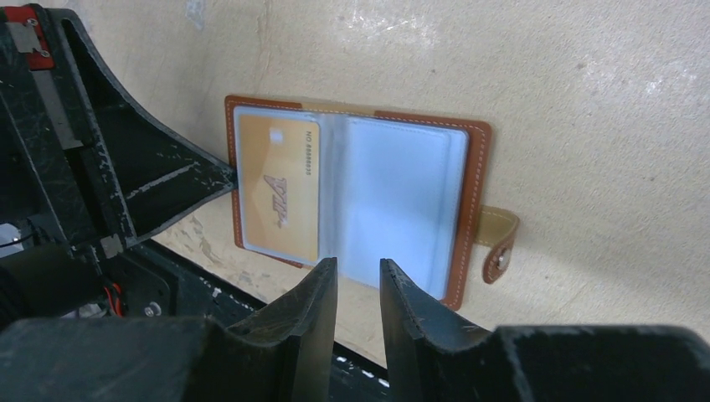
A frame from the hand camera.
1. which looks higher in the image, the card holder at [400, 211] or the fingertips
The card holder at [400, 211]
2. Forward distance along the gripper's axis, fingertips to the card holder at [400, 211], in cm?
Approximately 4.7 cm
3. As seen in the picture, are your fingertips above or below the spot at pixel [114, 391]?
Above
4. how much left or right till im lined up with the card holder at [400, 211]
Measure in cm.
Right by 2.2 cm
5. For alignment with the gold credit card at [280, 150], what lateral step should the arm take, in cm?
Left by 4.5 cm
